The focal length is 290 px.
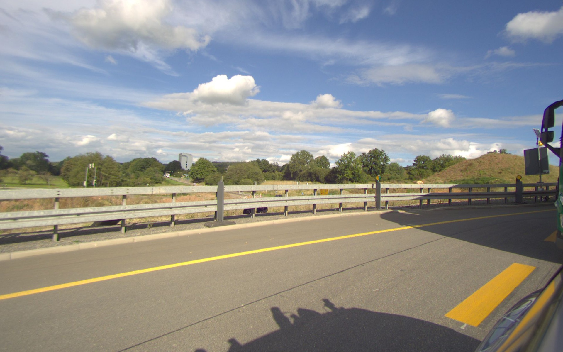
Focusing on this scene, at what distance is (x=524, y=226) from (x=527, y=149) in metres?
13.8

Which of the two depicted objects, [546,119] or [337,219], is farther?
[337,219]

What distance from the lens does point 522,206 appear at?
14580 millimetres

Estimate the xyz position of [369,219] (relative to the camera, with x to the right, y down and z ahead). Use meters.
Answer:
(3.07, 1.53, 9.77)

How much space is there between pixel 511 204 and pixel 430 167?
4.23 metres

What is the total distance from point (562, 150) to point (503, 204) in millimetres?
11332

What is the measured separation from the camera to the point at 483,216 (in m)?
10.7

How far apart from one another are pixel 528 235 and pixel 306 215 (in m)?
5.93

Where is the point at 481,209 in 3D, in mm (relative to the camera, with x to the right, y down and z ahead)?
(9326, 1598, 13347)

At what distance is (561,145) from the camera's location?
5.20 metres

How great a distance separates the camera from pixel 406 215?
10975mm

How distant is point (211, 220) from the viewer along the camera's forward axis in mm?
8863

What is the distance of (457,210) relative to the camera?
1260 centimetres

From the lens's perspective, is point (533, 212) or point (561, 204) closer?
point (561, 204)

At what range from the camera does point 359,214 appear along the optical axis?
11126mm

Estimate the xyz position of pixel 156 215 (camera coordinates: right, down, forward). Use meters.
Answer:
(-3.02, 1.02, 7.26)

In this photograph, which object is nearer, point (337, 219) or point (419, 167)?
point (337, 219)

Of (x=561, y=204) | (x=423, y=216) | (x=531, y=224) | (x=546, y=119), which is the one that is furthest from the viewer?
(x=423, y=216)

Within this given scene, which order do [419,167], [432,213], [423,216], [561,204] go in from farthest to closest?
[419,167]
[432,213]
[423,216]
[561,204]

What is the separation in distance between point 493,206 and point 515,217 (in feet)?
13.5

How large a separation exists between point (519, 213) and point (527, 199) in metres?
8.10

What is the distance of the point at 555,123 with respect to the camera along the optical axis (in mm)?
5364

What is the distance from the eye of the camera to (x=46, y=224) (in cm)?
581
